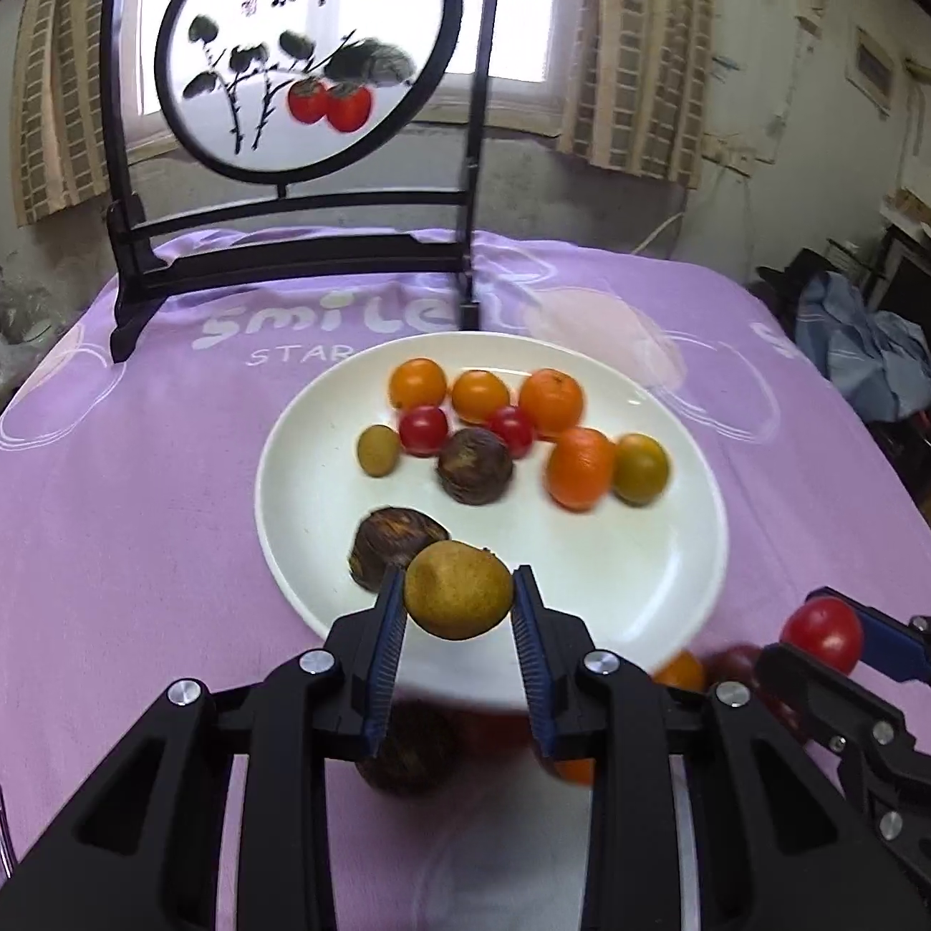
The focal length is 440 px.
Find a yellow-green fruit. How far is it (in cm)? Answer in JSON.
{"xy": [458, 589], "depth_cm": 10.6}
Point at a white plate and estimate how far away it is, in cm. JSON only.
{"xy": [643, 573], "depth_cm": 21.8}
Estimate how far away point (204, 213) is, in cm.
30.8
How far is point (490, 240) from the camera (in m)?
0.493
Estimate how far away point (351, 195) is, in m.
0.327
